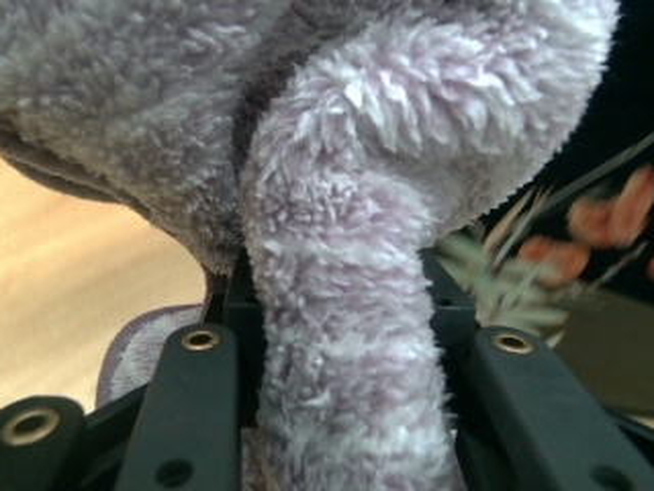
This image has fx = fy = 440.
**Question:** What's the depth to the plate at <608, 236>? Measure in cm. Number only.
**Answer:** 12.9

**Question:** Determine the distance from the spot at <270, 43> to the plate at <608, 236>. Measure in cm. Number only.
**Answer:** 10.9

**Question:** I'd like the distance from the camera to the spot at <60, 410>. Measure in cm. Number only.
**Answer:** 5.8

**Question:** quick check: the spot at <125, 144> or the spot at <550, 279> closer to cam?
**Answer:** spot at <125, 144>

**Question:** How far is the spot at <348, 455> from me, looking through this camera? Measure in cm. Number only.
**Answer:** 6.4

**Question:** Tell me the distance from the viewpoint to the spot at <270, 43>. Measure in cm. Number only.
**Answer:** 7.0

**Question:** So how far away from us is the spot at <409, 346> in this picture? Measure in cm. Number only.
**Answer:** 6.7

